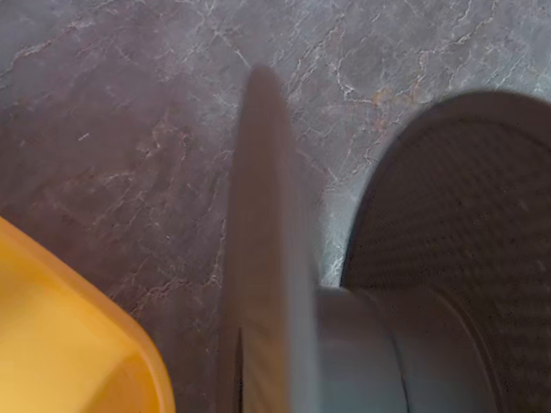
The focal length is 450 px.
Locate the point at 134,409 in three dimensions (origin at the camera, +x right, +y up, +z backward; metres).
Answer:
(-0.070, -0.095, -0.218)

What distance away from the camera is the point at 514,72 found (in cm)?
33.1

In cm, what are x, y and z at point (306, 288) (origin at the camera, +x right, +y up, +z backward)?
(0.5, -1.2, -6.7)

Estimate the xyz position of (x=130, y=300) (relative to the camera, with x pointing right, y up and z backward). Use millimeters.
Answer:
(-77, -47, -236)

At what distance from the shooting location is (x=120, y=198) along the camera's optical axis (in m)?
0.249

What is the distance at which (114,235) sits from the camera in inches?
9.55

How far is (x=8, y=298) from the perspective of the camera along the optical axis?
0.219m

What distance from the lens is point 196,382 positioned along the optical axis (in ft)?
0.760

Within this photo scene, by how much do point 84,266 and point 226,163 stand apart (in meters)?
0.096

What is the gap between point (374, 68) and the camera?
0.307 m

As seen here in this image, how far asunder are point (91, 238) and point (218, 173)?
0.256ft

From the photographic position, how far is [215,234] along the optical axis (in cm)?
25.4

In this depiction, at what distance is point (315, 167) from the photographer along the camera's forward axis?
277 mm

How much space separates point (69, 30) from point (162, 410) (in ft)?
0.703

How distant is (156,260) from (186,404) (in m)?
0.073

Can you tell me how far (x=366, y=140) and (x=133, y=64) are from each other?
15.0cm

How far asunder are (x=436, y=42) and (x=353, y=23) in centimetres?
6.1

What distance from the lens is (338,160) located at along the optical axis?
28.3cm
